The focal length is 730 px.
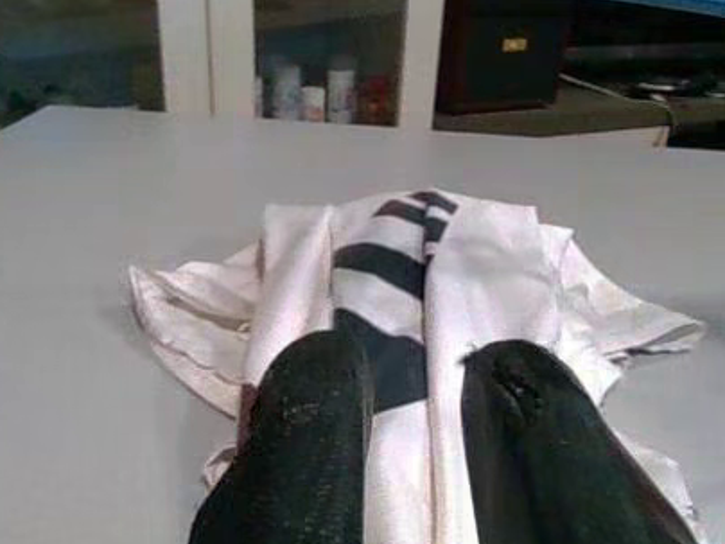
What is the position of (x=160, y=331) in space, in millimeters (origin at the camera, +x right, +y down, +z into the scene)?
(-101, 30, 362)

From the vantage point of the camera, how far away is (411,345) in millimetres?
286

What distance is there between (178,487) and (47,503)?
4.6cm

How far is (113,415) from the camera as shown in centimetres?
30.4

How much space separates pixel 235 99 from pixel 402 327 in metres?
0.807

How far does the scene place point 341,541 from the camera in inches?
2.41

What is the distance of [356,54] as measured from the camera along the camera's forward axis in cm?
118.2

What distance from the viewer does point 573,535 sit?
0.202 ft

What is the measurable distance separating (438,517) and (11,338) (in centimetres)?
24.6

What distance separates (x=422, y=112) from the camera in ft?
3.906

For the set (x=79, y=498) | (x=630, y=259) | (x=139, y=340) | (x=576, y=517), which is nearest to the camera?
(x=576, y=517)

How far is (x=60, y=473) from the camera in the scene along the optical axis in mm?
270

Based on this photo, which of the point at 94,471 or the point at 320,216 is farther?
the point at 320,216

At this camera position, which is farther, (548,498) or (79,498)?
(79,498)

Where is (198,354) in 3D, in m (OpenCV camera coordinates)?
(-0.080, 0.040, 0.350)

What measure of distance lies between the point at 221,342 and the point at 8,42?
2.369 ft

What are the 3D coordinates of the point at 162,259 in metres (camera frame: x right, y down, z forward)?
(-0.124, -0.007, 0.450)

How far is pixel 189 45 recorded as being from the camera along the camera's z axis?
977 mm

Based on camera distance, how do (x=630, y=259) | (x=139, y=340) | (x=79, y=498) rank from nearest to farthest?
1. (x=79, y=498)
2. (x=139, y=340)
3. (x=630, y=259)

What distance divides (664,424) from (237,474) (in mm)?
296

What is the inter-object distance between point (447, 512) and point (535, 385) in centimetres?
14.3

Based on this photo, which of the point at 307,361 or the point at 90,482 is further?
the point at 90,482

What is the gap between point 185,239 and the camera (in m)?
0.483
